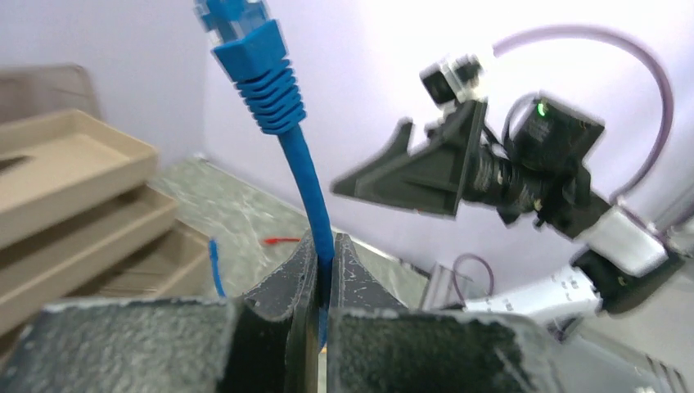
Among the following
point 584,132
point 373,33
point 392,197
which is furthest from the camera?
point 373,33

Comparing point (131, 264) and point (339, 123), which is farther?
point (339, 123)

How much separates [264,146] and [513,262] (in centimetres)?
64.9

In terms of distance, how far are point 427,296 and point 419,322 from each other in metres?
0.781

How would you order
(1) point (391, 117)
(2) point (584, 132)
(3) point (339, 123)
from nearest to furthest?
1. (2) point (584, 132)
2. (1) point (391, 117)
3. (3) point (339, 123)

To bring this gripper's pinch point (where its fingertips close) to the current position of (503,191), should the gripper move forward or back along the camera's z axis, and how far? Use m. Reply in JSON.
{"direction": "forward", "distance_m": 0.191}

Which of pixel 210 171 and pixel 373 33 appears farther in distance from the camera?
pixel 210 171

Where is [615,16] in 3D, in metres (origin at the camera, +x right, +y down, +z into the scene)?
(0.398, -0.269, 0.517)

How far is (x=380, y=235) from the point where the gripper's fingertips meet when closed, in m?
0.740

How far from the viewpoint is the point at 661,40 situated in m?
0.506

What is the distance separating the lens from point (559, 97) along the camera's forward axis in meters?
0.585

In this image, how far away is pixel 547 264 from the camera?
0.740 m

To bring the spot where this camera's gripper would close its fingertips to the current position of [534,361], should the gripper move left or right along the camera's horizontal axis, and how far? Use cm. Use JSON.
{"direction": "right", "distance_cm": 2.3}

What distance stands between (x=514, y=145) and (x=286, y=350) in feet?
1.125

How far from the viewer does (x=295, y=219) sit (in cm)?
86.1

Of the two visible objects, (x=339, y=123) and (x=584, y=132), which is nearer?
(x=584, y=132)

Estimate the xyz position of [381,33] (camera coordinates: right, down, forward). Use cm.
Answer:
(6.8, -31.2, 66.6)

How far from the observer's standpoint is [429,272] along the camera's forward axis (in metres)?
0.858

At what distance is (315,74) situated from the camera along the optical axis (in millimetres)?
757

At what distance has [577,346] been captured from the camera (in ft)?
2.522

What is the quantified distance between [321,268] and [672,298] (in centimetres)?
97.3

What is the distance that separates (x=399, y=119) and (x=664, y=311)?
712mm

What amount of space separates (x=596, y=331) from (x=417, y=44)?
30.50 inches

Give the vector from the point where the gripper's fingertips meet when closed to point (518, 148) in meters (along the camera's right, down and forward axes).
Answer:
(0.169, -0.065, 0.183)

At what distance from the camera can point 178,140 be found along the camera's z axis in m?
0.890

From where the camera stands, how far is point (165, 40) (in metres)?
0.723

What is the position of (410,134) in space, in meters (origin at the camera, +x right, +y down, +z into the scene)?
(0.072, -0.072, 0.395)
